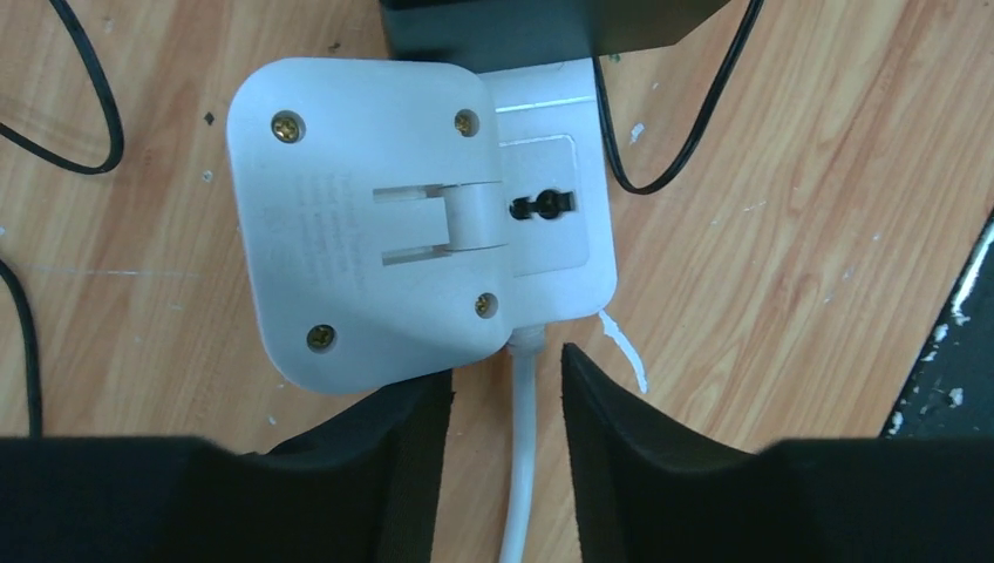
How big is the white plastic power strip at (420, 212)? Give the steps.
Actual size: about 8.5 cm
Opposite edges: (243, 235), (606, 188)
Apparent size = sqrt((606 - 243)^2 + (235 - 188)^2) = 366 px
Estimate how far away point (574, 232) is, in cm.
13.1
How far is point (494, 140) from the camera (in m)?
0.114
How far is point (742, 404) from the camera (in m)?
0.182
